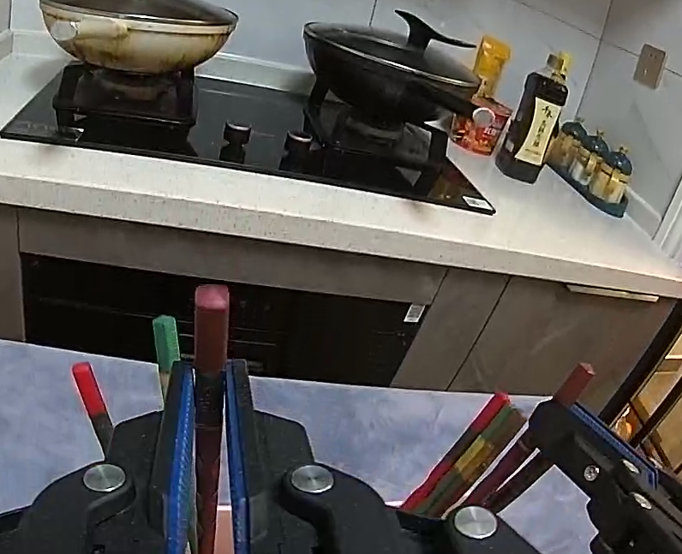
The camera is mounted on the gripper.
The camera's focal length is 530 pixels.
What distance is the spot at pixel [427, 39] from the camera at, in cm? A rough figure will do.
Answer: 81cm.
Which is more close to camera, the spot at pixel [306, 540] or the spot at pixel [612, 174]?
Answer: The spot at pixel [306, 540].
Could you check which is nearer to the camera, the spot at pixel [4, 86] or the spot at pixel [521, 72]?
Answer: The spot at pixel [4, 86].
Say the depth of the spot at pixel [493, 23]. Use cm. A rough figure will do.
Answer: 114cm.
